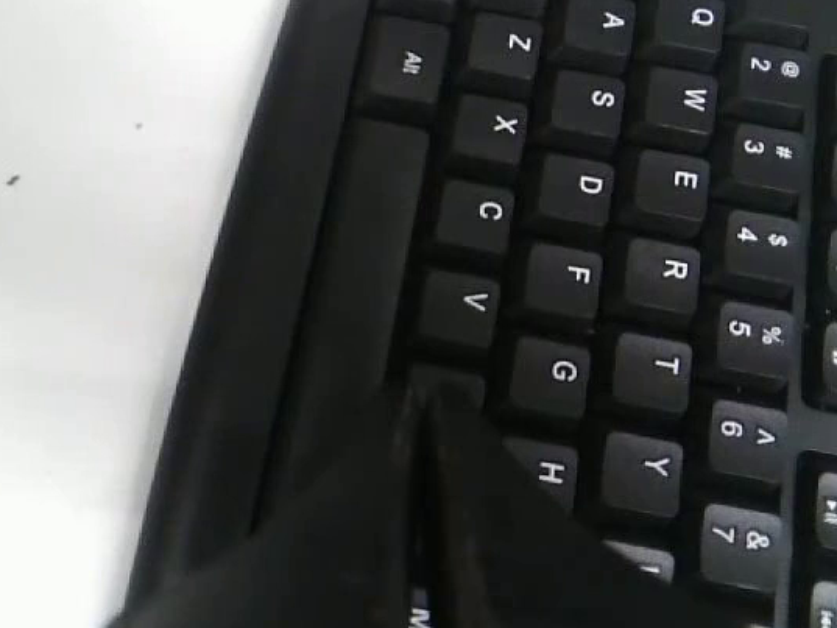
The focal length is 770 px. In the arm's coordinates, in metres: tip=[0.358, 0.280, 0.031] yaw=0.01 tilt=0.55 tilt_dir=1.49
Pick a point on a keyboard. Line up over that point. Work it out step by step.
Keyboard: at (600, 187)
Where the gripper would land: (412, 471)
Offset right in the image ≈ 0.037 m
Offset up in the image ≈ 0.056 m
Image right, in the arm's axes = (cos(yaw), sin(yaw)) = (cos(0.01), sin(0.01)) = (1.000, 0.010)
Image up, in the arm's axes = (-sin(yaw), cos(yaw)) = (-0.010, 1.000)
Move = offset right × image right + offset up × image up = 0.037 × (1.000, 0.010) + 0.056 × (-0.010, 1.000) = (0.036, 0.056) m
Goal = tip + move = (0.358, 0.280) + (0.036, 0.056) = (0.394, 0.336) m
Length of the move = √(0.036² + 0.056²) = 0.067 m
Lined up already (within 0.02 m)? 0.067 ≥ 0.02, so no
